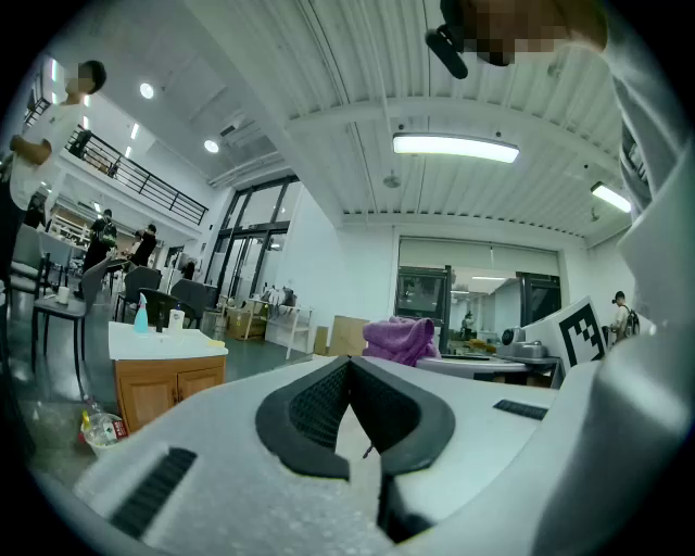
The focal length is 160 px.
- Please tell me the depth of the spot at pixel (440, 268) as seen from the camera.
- ~9.3 ft
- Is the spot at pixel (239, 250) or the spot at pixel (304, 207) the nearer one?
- The spot at pixel (304, 207)
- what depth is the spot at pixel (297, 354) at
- ~7.9 ft
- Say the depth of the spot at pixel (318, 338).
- ~9.1 ft
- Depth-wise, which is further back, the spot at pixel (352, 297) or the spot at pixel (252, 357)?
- The spot at pixel (352, 297)
